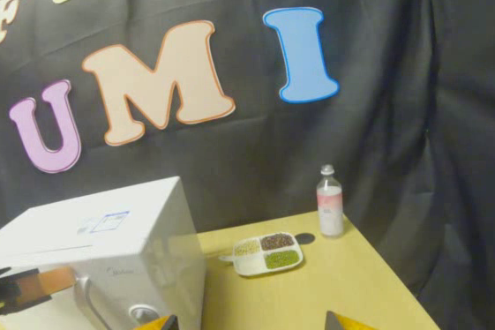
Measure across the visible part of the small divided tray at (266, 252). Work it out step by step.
Actual size ≈ 16.6 cm
Edge pixels: (231, 261), (301, 248)
Apparent size = √((301 − 231)² + (261 − 248)²) = 71 px
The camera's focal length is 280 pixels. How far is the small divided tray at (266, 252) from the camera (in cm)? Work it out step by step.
Depth = focal length × actual size / apparent size = 280 × 16.6 / 71 = 65.5 cm
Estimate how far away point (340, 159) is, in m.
0.73
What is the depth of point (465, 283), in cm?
67.6
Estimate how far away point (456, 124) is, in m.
0.59
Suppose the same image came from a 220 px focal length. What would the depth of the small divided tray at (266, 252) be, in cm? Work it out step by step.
Depth = focal length × actual size / apparent size = 220 × 16.6 / 71 = 51.4 cm
